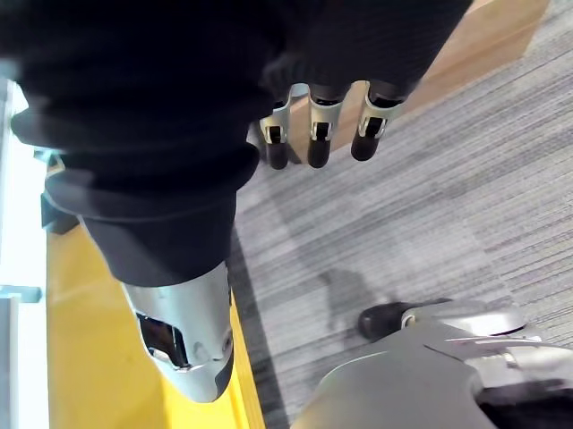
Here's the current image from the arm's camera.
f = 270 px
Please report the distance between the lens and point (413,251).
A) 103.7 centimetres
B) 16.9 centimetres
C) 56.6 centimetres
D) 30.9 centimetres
C

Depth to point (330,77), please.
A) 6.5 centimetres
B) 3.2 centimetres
A

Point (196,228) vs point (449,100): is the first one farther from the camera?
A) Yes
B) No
B

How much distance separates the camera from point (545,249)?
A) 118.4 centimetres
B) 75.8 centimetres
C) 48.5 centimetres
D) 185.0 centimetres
C

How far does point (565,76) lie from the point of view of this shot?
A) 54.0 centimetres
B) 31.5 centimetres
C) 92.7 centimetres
A

